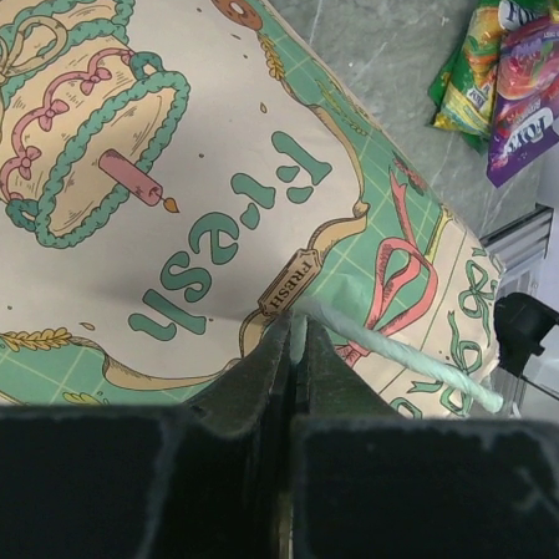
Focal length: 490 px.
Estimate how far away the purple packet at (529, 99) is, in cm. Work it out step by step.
Physical span ≈ 16.2 cm
Endpoints: (515, 173), (546, 18)
Span in pixels = √((546 − 515)² + (173 − 18)²) = 158 px
Distance = focal length × physical span / span in pixels = 490 × 16.2 / 158 = 50.2 cm
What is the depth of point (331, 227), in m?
0.167
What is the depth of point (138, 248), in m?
0.162
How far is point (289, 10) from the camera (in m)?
0.366
